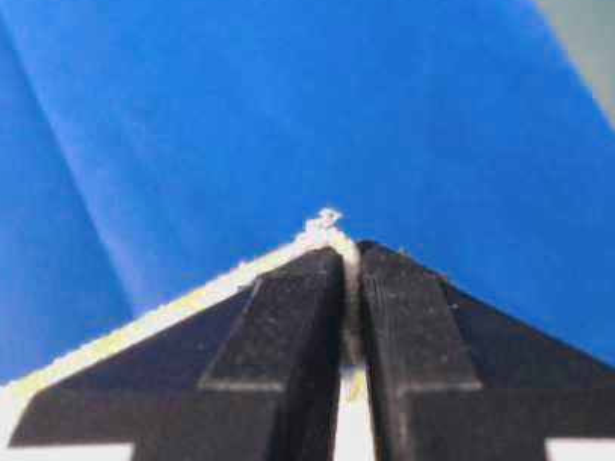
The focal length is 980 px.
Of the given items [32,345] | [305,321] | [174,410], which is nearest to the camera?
[174,410]

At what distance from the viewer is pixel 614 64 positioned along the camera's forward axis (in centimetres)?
31.8

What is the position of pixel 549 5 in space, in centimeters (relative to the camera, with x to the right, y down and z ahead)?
(8.1, -7.6, 32.6)

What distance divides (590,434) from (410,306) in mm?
38

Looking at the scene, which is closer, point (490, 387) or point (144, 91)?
point (490, 387)

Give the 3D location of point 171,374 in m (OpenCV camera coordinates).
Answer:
(-0.012, 0.013, 0.091)

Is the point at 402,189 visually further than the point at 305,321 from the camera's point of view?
Yes

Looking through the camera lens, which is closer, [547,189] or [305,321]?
[305,321]

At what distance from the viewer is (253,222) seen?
301 millimetres

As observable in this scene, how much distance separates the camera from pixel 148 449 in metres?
0.079

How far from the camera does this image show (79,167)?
1.015ft

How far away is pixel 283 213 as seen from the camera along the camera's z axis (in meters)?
0.301

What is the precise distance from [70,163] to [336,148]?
8.3 cm

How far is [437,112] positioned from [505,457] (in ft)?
0.794

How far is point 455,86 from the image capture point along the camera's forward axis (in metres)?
0.315

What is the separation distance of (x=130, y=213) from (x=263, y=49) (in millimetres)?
70

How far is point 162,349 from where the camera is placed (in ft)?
0.319

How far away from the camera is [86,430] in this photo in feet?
0.264

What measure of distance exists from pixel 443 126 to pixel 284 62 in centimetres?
5.6

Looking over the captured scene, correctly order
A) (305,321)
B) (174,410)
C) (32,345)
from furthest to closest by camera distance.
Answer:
(32,345) > (305,321) > (174,410)

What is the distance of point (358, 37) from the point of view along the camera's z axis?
1.060 feet

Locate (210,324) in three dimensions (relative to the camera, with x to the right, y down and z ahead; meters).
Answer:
(-0.010, 0.010, 0.106)

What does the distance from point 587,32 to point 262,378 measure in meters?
0.264
